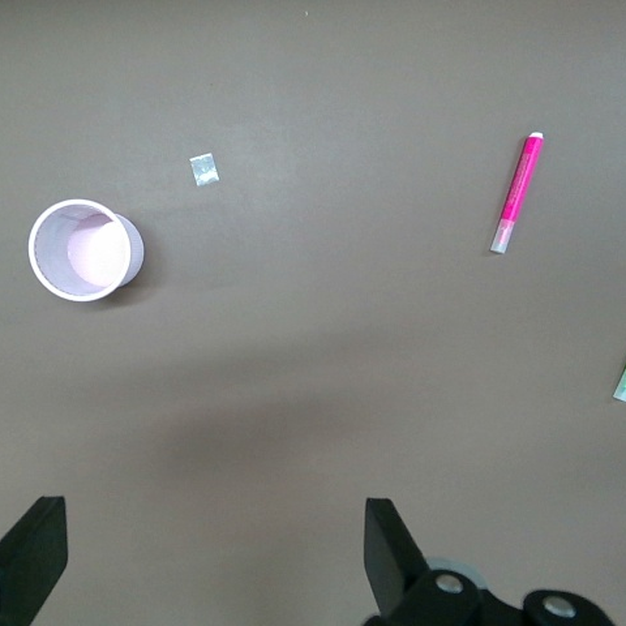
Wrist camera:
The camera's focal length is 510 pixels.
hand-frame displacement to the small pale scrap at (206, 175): Left 1.4 in, up 7.1 in, forward 15.2 in
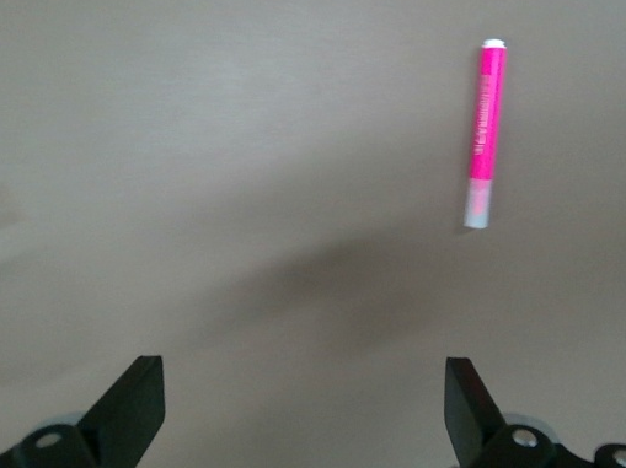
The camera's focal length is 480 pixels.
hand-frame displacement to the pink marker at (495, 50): Right 4.7 in, up 5.6 in, forward 6.9 in
